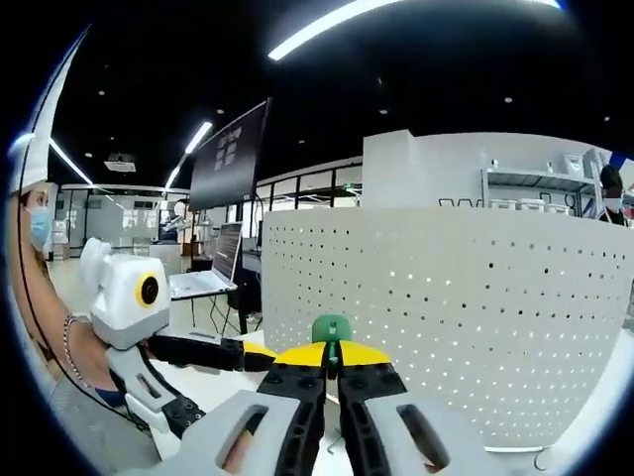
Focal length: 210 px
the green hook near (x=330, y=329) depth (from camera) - 0.122 metres
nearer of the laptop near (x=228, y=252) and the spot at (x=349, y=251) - the spot at (x=349, y=251)
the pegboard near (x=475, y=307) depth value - 0.197 metres
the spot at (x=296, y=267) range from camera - 0.396 metres
